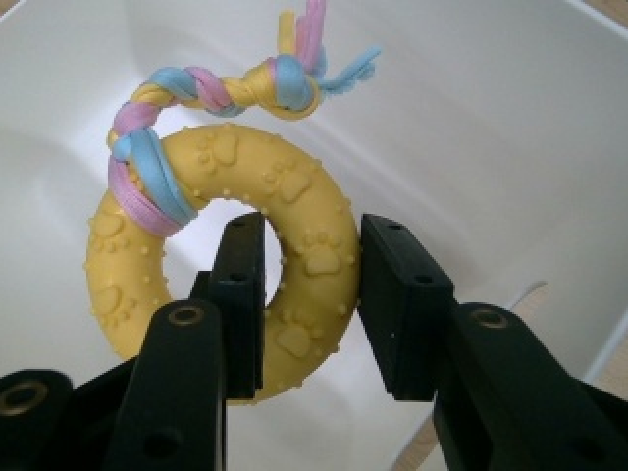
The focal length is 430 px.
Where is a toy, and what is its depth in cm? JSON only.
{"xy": [234, 161], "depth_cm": 9.6}
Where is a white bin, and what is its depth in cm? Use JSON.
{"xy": [511, 142], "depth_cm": 16.3}
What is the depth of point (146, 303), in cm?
9.7
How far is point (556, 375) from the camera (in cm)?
5.7
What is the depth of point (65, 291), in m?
0.249
